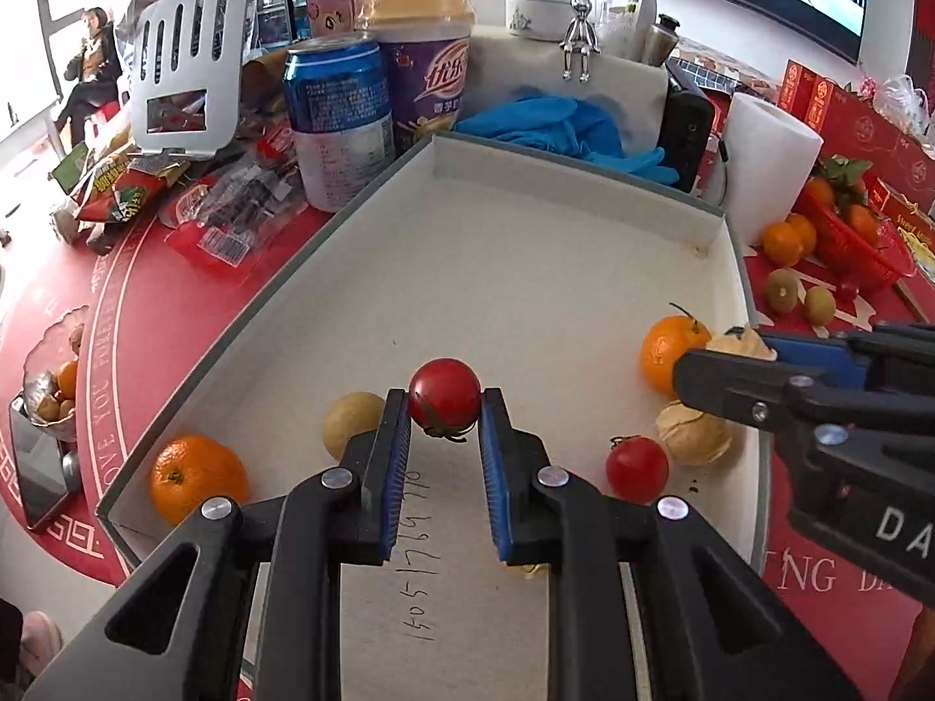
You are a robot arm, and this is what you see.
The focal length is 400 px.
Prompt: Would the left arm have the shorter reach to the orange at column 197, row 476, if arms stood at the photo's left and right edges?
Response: Yes

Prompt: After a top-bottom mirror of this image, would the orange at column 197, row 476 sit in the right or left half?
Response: Left

